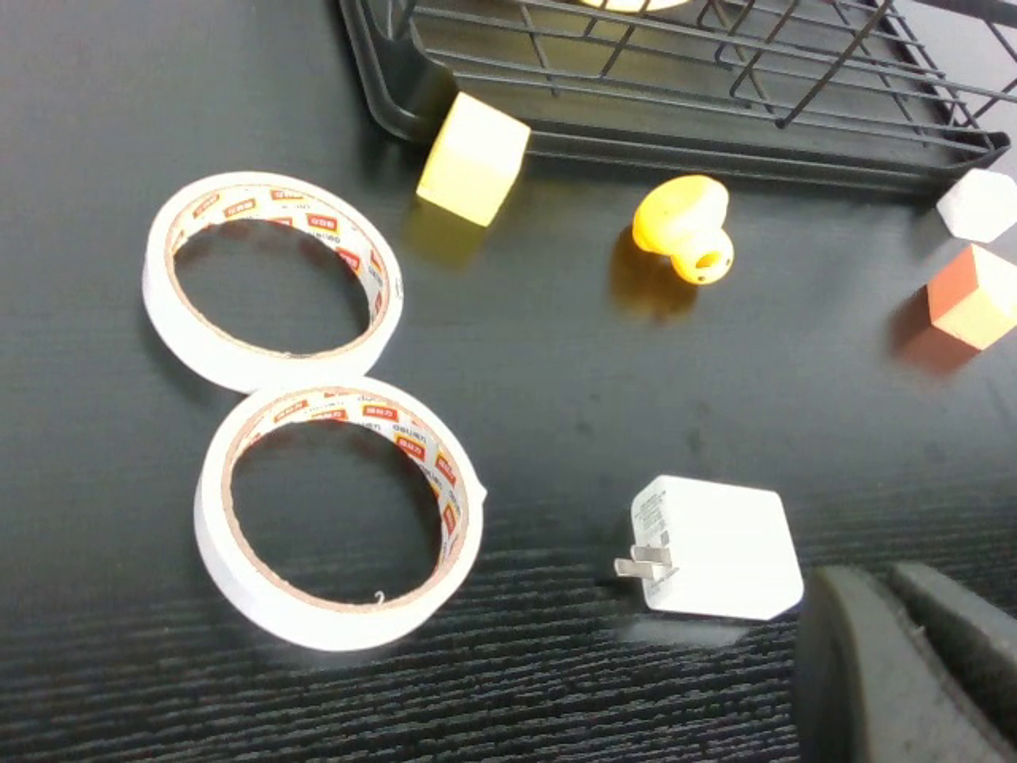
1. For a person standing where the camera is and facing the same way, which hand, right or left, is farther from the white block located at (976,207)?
Left.
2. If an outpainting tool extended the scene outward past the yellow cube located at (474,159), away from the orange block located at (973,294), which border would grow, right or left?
Left.
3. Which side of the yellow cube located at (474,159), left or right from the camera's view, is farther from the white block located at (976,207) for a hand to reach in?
Left.
